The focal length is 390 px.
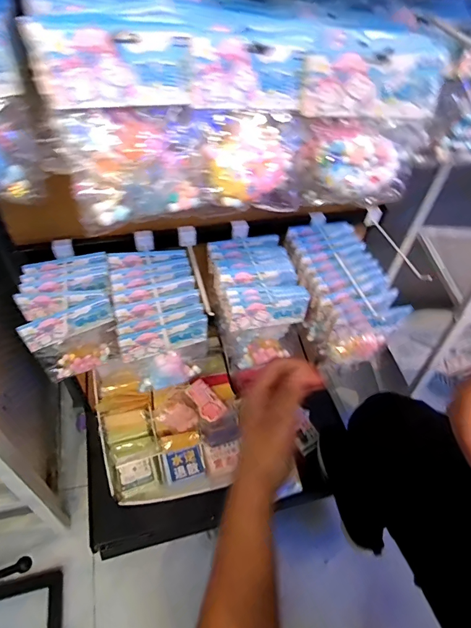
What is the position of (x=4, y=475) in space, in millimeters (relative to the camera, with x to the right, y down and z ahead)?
(-384, 268, 655)

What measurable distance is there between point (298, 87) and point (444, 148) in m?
0.254

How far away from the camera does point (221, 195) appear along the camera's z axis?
0.407m

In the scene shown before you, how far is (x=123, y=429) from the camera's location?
865 mm

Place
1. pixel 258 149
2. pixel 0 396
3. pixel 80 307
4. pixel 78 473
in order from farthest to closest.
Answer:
pixel 78 473, pixel 0 396, pixel 80 307, pixel 258 149

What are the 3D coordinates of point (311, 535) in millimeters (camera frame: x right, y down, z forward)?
(193, 566, 1006)

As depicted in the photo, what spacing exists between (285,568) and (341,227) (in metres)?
0.778

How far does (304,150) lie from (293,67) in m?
0.091

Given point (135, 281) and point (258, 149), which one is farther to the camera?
point (135, 281)

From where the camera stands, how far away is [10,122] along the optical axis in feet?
1.241

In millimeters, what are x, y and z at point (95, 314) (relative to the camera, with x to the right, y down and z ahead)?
(-214, 1, 601)

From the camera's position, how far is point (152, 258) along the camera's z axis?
652mm

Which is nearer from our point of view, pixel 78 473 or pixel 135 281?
pixel 135 281

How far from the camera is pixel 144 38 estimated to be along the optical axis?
326 mm

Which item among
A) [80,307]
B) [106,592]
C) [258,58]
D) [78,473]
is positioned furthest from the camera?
[78,473]

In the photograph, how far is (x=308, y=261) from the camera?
68.6 cm

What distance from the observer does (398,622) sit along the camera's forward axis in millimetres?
898

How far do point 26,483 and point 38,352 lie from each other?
29.4 cm

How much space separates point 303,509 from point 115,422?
0.559m

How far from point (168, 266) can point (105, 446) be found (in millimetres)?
468

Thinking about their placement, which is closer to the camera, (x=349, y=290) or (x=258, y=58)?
(x=258, y=58)

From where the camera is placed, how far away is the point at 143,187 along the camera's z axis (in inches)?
14.38

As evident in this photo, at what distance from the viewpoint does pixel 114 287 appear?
1.995ft
